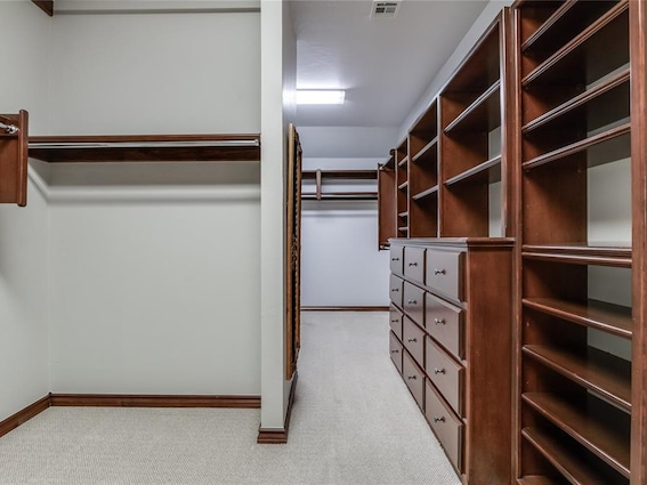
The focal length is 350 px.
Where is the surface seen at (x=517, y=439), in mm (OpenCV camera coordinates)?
(835, 849, 1483)

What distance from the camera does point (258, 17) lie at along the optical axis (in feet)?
7.82

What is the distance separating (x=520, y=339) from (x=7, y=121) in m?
2.63

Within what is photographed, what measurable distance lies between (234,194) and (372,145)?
3.38 m

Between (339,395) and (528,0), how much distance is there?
97.8 inches

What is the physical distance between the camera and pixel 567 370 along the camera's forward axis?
1214 millimetres

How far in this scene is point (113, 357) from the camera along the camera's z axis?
243 cm

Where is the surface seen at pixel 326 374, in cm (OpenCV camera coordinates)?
(3, 110, 292)

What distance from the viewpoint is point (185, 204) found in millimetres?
2408

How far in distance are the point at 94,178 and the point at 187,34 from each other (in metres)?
1.16

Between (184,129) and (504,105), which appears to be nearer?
(504,105)

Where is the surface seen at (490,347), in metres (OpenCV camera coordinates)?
(0.75, 0.47, 1.55)

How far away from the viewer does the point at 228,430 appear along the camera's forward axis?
6.85 feet

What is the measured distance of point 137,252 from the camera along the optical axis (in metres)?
2.43

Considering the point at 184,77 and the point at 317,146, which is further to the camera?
the point at 317,146

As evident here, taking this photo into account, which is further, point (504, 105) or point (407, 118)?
point (407, 118)

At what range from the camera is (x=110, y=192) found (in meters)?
2.42

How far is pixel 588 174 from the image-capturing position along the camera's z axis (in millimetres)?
1509

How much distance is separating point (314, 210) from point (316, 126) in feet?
4.12

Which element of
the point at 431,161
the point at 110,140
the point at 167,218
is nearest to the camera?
the point at 110,140

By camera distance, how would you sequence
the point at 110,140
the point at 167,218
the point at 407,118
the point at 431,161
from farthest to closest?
the point at 407,118 > the point at 431,161 > the point at 167,218 > the point at 110,140

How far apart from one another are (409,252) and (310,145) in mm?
3215

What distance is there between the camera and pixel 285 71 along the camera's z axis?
220 cm
